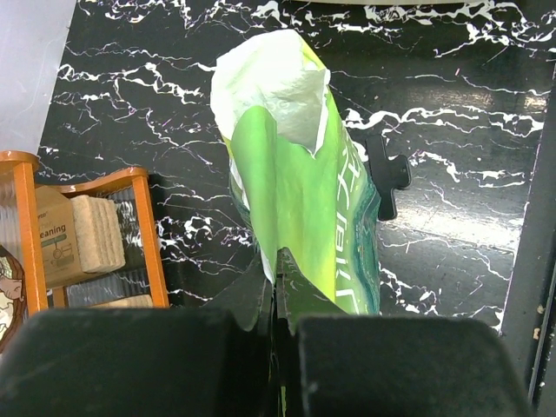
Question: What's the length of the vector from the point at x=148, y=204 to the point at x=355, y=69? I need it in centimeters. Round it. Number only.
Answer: 33

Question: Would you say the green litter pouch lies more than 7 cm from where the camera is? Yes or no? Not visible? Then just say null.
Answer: Yes

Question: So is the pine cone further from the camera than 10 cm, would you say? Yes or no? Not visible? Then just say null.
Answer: null

